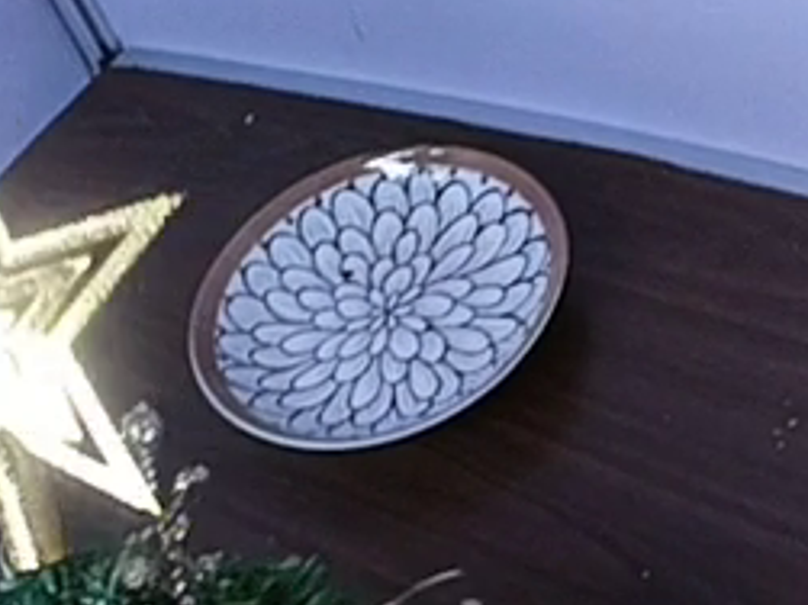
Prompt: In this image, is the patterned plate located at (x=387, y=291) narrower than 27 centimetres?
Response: Yes

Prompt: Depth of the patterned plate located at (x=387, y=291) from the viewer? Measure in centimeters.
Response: 59.2 centimetres

